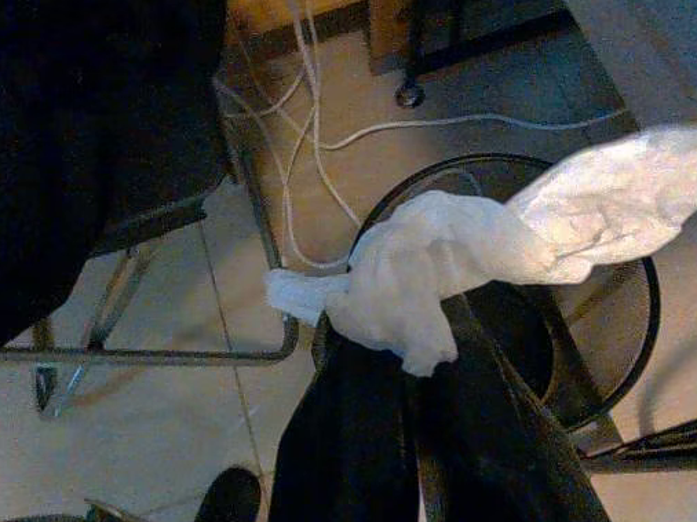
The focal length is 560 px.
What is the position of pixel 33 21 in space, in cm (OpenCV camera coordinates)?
(-15.6, -11.9, 27.6)

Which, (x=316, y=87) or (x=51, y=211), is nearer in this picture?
(x=51, y=211)

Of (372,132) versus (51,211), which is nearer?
(51,211)

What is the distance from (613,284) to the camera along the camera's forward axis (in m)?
0.559

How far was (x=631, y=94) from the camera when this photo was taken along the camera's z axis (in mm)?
474

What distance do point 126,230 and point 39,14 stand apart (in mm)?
129

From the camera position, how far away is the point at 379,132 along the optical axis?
2.720 ft

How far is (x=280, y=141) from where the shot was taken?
2.783 ft

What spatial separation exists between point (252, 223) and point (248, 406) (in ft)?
0.863

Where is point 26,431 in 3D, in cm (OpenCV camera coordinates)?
(-43.2, 23.0, 73.1)

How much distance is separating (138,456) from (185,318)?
0.190 meters

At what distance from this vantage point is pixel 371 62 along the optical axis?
849 millimetres

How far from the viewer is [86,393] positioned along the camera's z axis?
0.746 meters

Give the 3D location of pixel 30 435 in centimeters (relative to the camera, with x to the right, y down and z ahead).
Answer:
(-42.6, 23.5, 73.0)

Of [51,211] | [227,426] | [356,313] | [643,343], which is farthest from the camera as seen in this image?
[227,426]

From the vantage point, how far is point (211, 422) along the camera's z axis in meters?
0.716

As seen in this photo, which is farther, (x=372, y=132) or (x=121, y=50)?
(x=372, y=132)

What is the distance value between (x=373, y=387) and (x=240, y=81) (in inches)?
35.11

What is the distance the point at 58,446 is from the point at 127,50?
609mm

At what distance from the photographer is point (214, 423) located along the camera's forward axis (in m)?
0.715

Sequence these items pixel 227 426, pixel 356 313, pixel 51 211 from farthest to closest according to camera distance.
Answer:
1. pixel 227 426
2. pixel 51 211
3. pixel 356 313

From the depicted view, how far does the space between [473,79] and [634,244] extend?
82.1 centimetres

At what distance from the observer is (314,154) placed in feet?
2.731
